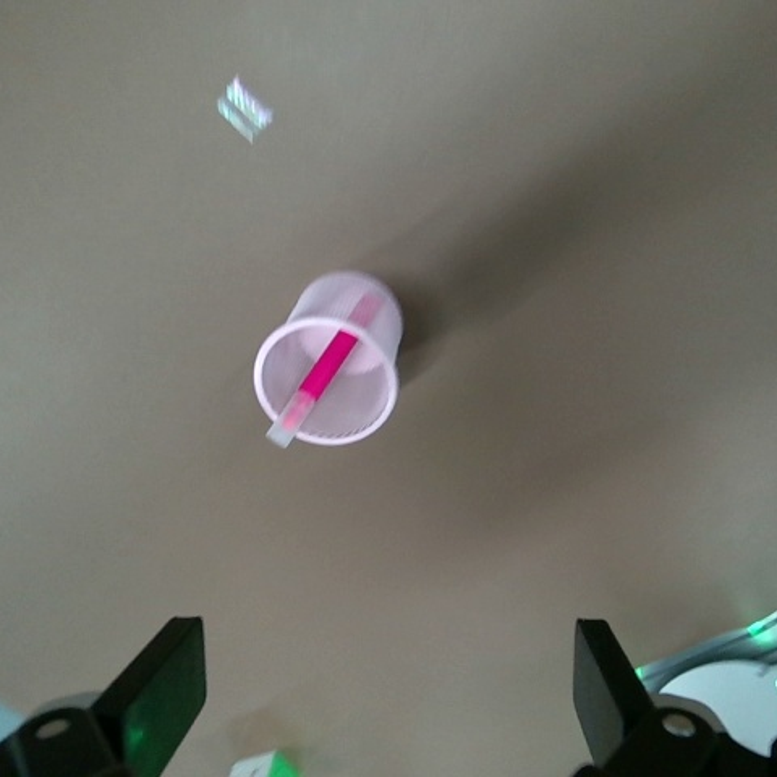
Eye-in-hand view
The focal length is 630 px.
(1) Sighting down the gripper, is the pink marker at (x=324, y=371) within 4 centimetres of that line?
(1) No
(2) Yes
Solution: (1)
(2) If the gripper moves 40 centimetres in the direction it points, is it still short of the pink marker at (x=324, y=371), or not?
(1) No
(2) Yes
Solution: (1)
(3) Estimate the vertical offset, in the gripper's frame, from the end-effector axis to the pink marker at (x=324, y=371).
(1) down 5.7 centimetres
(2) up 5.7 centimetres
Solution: (2)
